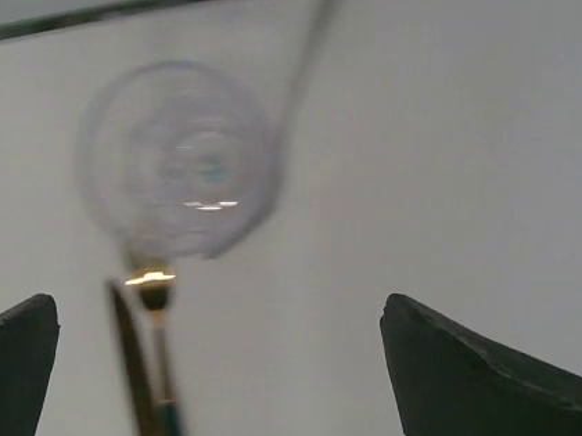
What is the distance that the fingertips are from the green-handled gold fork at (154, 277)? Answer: 18.9 centimetres
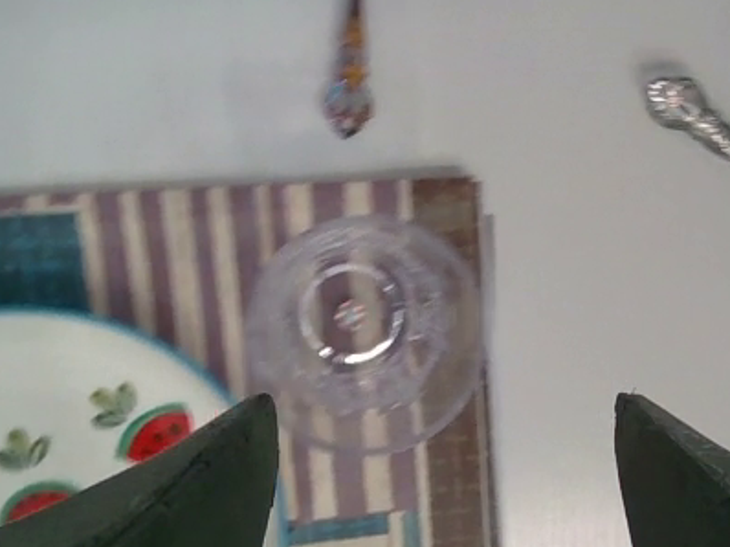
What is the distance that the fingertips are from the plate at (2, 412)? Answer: 24.1 centimetres
